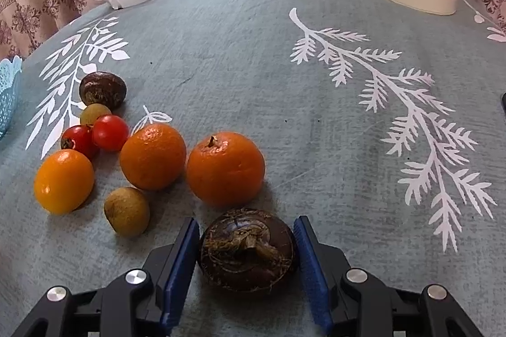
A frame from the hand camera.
Operator: the round orange fruit at pixel 225,168 broader than 1.6 centimeters
Yes or no?
Robot: yes
Operator: how far away is the tomato at pixel 110,131 from the round orange fruit at pixel 225,168
Reply in plain English.
Robot: Straight-line distance, the round orange fruit at pixel 225,168 to the tomato at pixel 110,131: 10.0 centimeters.
Operator: Find which of the round orange fruit at pixel 225,168 and the tomato at pixel 110,131 lies farther from the camera. Answer in a sentence.
Robot: Measured from the camera, the farther of the round orange fruit at pixel 225,168 and the tomato at pixel 110,131 is the tomato.
